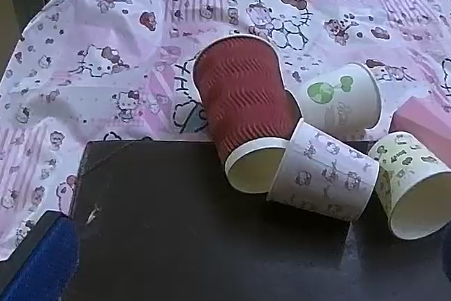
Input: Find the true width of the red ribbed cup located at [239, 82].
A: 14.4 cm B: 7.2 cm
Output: B
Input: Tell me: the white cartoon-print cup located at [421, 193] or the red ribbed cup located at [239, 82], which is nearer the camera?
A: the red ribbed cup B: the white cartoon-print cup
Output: B
